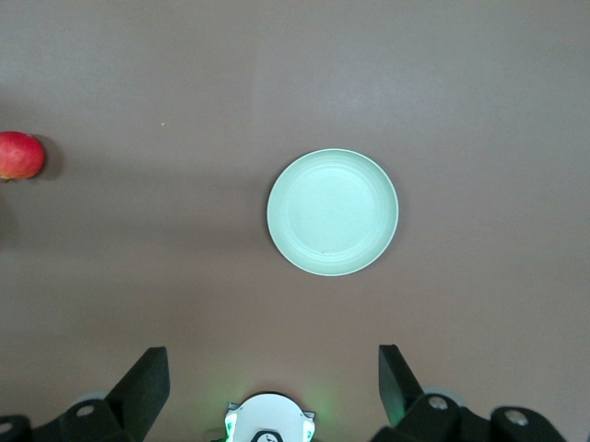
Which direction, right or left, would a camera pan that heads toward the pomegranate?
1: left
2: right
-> 1
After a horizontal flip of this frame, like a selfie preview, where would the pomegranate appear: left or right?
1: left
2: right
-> 2
